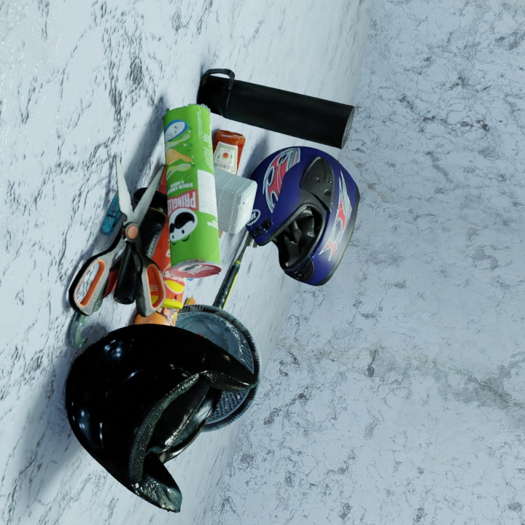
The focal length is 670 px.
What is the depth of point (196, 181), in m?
0.884
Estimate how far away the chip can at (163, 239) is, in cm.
100.3
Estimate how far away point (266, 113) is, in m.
1.016
